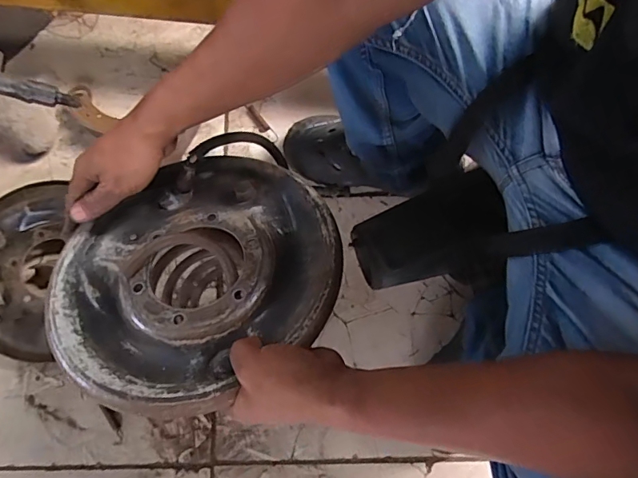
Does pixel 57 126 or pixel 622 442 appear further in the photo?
pixel 57 126

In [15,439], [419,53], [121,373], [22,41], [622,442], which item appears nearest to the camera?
[622,442]

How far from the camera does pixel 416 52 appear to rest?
0.44m

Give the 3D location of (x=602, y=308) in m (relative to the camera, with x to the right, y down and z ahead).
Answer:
(0.234, 0.057, 0.383)

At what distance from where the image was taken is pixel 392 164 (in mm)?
652

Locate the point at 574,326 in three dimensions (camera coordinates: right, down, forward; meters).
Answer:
(0.211, 0.073, 0.384)

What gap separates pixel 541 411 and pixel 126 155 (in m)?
0.39

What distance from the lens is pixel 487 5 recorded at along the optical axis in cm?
41.9

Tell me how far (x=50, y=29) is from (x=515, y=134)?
0.85 m

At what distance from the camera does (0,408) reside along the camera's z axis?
696 mm

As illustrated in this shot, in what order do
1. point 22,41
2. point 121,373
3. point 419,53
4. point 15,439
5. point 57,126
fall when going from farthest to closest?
point 22,41
point 57,126
point 15,439
point 419,53
point 121,373

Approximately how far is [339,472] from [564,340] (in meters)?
0.42

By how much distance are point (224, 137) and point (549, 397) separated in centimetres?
37.0

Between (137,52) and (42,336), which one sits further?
(137,52)

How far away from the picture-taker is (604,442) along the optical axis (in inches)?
10.20

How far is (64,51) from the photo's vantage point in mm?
844

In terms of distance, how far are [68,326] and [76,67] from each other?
2.010 ft

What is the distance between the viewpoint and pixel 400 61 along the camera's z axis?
45.7cm

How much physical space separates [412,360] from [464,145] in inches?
13.93

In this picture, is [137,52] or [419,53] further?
[137,52]

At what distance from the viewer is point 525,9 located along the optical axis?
422 mm

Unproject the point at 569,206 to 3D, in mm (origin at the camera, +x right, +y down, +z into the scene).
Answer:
(228, -29, 421)

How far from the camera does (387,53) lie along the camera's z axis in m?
0.45
